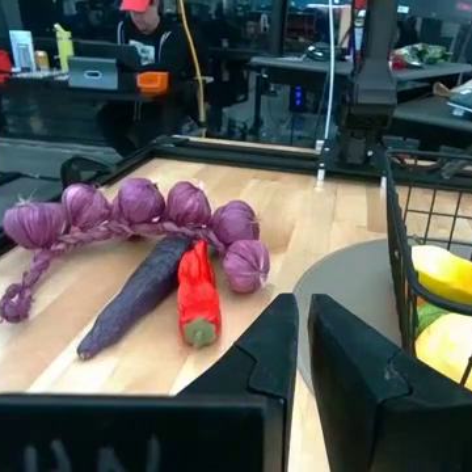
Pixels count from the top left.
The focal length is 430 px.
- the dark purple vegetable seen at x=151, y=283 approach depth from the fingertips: 26.2 centimeters
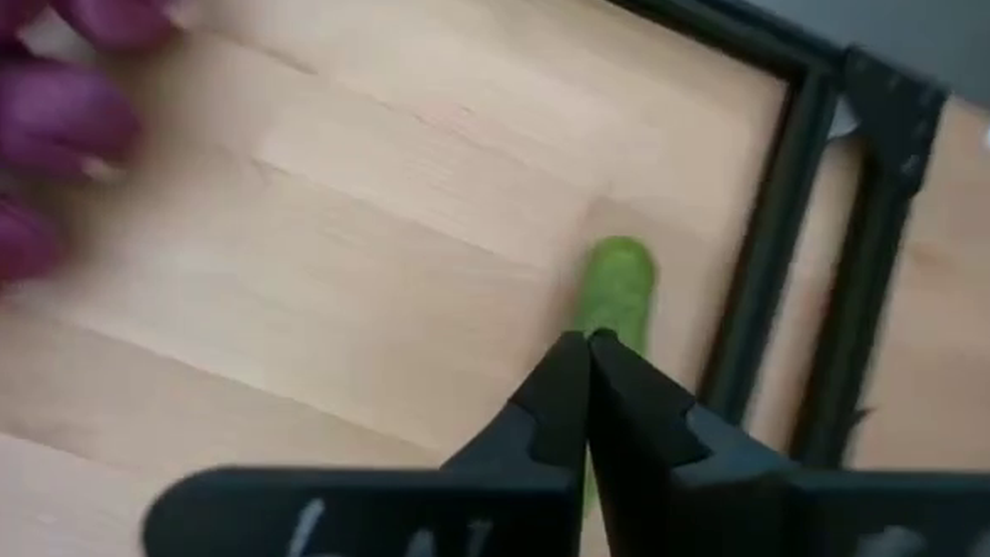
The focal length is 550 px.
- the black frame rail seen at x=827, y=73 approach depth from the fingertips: 20.3 centimeters
